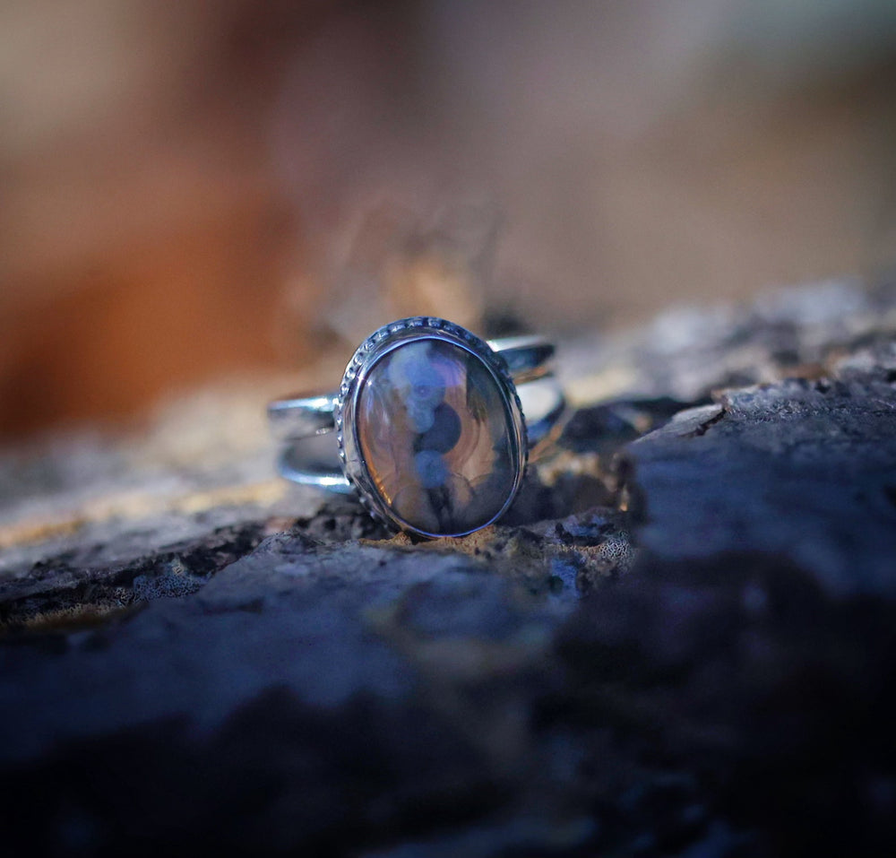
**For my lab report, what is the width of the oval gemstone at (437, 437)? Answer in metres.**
Roughly 0.010 m.

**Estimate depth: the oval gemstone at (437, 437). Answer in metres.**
I'd estimate 0.059 m.

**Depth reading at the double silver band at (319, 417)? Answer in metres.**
It's about 0.070 m away.

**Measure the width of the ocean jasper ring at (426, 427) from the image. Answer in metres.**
Probably around 0.019 m.

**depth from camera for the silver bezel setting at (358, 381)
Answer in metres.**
0.061 m.

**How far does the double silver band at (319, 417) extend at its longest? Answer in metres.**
Roughly 0.022 m at its longest.

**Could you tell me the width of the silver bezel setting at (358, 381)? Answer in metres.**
Around 0.014 m, I'd say.

